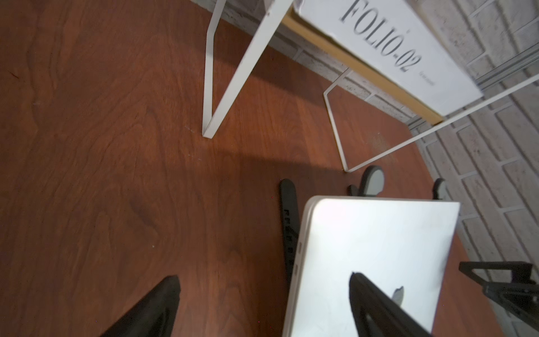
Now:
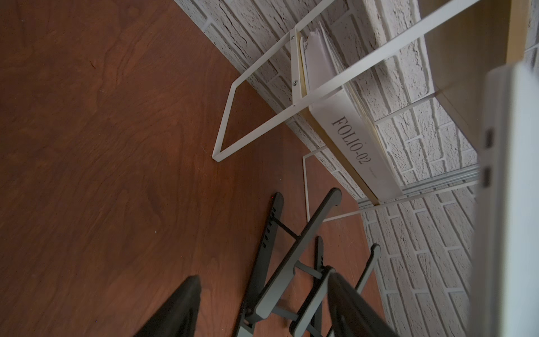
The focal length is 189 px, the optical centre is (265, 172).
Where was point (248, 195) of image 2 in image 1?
[260, 165]
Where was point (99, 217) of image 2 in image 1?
[80, 252]
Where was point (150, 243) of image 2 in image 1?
[150, 260]
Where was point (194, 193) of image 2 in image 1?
[191, 185]
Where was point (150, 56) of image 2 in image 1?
[87, 37]
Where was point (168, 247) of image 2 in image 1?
[174, 257]
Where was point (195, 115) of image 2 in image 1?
[167, 91]
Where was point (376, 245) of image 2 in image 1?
[443, 180]
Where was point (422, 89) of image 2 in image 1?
out of view
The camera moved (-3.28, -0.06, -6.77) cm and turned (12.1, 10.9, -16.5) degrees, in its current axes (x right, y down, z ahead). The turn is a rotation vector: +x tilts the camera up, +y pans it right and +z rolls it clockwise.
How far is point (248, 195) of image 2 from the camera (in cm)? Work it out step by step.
Same point in image 1: (260, 165)
Lens distortion: small
Corrected for the turn = (260, 165) rotated by (-12.1, -10.9, 16.5) degrees = (220, 199)
Parallax in x = 220 - 248 = -28 px
Pixels from centre = 220 - 265 = -45 px
Depth = (focal length * move right - pixels from centre * move ahead) / parallax = (189 * (-3.28) - (-45) * (-6.77)) / (-28) = (-619.92 - 304.65) / (-28) = -924.57 / (-28) = 33.0 cm
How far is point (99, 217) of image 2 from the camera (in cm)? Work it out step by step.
Same point in image 1: (80, 252)
Lens distortion: small
Corrected for the turn = (80, 252) rotated by (-12.1, -10.9, 16.5) degrees = (-67, 247)
Parallax in x = -67 - 99 = -166 px
Pixels from centre = -67 - 265 = -332 px
Depth = (focal length * move right - pixels from centre * move ahead) / parallax = (189 * (-3.28) - (-332) * (-6.77)) / (-166) = (-619.92 - 2247.64) / (-166) = -2867.56 / (-166) = 17.3 cm
